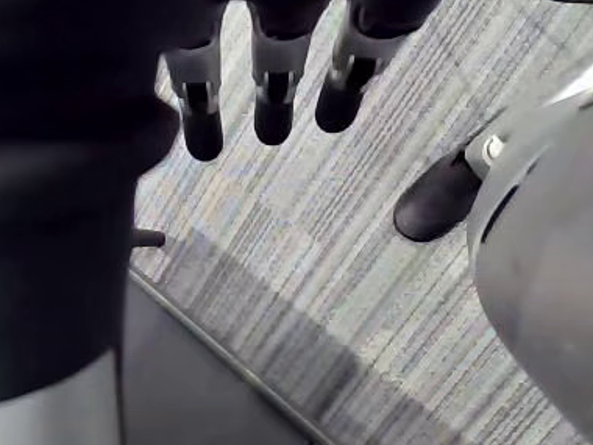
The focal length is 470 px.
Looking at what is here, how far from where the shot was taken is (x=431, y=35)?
2.001 feet

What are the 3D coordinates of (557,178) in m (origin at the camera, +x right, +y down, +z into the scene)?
(0.065, -0.011, 0.133)

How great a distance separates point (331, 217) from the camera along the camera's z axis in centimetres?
63.8

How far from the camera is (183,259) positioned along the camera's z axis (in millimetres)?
693

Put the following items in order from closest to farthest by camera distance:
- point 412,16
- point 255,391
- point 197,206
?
point 412,16 < point 255,391 < point 197,206

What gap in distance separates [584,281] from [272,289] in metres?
0.558

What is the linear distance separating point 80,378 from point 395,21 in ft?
0.301

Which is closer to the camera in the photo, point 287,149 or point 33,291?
point 33,291

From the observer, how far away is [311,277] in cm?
64.4

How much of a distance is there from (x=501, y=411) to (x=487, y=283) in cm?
51.5

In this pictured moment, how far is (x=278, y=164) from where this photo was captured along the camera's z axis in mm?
657

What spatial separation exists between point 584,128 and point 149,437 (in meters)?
0.237

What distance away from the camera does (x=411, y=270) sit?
2.012 ft

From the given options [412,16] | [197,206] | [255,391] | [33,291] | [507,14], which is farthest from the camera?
[197,206]

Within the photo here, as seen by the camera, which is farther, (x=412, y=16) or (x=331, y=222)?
(x=331, y=222)

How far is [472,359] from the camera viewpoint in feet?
1.954

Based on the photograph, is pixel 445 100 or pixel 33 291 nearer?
pixel 33 291

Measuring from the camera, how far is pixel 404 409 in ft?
2.009

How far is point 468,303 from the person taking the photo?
23.53 inches

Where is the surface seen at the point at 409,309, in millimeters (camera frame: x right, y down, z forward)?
(136, 109, 613)

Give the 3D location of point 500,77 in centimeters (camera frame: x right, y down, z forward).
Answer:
(22.8, -16.6, 59.2)

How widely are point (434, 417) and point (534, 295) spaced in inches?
21.17

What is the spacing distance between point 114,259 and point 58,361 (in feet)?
0.049
